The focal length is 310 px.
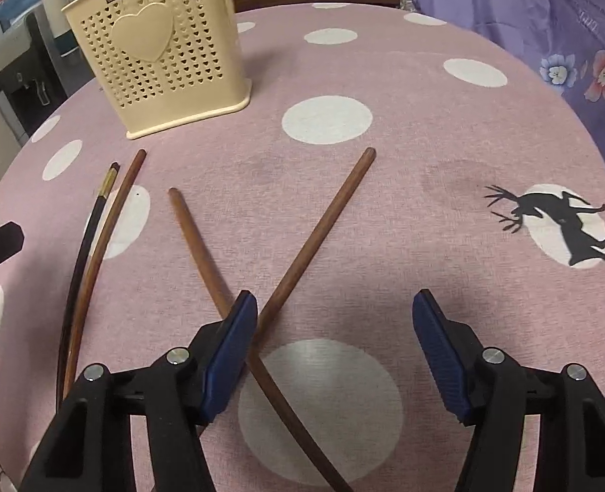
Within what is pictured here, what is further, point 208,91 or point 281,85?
point 281,85

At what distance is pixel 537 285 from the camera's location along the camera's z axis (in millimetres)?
129

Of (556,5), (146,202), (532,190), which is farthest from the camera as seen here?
(556,5)

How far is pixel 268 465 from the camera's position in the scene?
10.9 cm

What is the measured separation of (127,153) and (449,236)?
10.99 inches

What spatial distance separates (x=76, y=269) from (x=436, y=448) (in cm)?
24.2

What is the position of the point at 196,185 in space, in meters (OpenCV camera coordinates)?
(-0.077, -0.041, 0.208)

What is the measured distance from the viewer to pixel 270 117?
0.24 m

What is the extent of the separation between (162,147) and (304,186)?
14.6 centimetres

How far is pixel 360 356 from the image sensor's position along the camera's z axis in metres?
0.13

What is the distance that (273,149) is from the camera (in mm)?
216

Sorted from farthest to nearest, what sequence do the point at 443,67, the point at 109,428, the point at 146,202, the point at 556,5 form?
the point at 556,5 → the point at 443,67 → the point at 146,202 → the point at 109,428

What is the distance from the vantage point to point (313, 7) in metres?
0.44

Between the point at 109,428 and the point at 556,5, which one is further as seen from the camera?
the point at 556,5

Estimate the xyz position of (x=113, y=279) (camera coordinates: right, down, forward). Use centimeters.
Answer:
(-12.4, 2.4, 17.5)

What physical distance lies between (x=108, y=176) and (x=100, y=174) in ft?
0.09

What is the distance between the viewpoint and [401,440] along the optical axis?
0.11 meters

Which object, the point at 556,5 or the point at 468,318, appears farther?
the point at 556,5

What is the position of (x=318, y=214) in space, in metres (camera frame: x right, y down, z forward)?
(0.009, -0.018, 0.178)

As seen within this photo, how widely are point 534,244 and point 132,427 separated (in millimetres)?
243

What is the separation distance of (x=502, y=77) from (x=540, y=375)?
31.3 cm

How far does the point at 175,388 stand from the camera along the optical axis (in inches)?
2.68

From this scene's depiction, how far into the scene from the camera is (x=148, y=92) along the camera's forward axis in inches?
8.91
